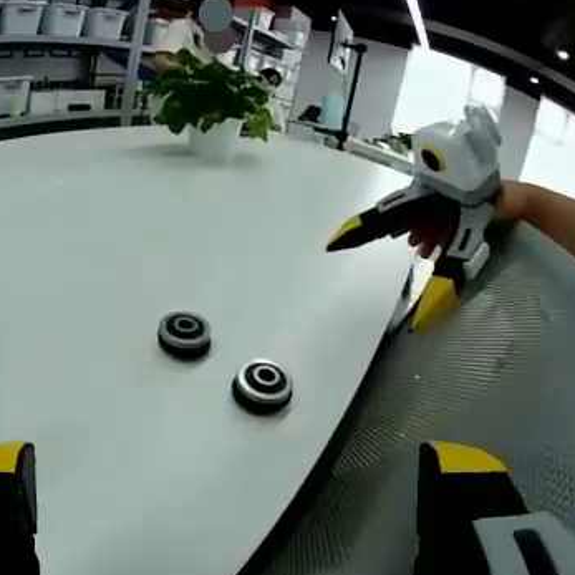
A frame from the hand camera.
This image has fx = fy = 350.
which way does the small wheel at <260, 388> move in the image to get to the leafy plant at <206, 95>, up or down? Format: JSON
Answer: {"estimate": "up"}
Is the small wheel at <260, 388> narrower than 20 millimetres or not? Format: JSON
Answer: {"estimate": false}
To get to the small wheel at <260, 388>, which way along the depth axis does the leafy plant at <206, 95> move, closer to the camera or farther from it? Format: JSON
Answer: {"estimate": "closer"}
